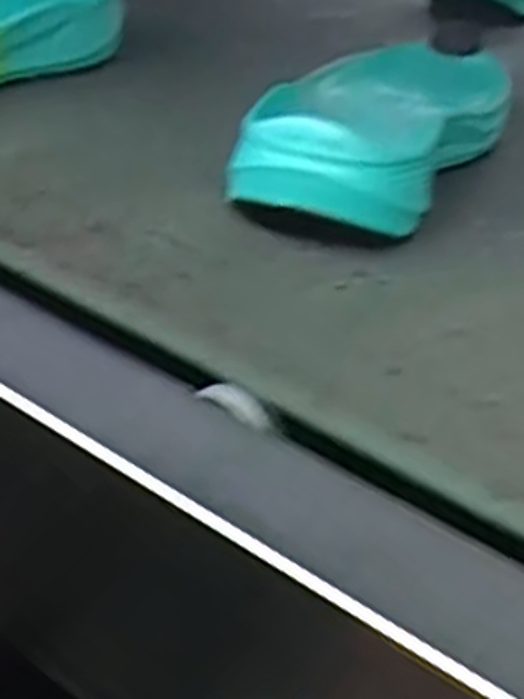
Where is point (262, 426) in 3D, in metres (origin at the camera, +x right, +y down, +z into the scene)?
(0.000, 0.022, 0.304)

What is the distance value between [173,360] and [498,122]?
26.0cm

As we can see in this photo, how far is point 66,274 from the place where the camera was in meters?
0.36

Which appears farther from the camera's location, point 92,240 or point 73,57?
point 73,57

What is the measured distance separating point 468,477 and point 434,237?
16.7 centimetres

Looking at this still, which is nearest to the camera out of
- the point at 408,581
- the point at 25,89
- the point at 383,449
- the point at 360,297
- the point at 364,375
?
the point at 408,581

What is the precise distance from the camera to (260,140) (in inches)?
15.62

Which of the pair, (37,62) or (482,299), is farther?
(37,62)

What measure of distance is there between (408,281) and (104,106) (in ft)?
0.69

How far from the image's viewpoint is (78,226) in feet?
1.30

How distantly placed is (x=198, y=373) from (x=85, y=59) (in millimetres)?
302

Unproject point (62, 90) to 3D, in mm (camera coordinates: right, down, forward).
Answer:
(-99, -127, 542)

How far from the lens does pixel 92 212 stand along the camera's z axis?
41.3 centimetres

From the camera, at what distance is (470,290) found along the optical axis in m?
0.39

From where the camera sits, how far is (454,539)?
25.8 cm

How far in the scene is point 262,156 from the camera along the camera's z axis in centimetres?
39.4

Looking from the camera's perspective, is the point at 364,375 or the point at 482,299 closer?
the point at 364,375

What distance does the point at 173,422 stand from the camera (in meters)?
0.29

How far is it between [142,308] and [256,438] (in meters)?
0.08

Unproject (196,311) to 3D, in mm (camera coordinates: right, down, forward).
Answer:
(-22, -12, 352)

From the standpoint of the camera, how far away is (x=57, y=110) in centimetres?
51.6

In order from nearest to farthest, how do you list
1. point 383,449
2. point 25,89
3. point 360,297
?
point 383,449, point 360,297, point 25,89

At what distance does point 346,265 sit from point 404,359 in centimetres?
6.8
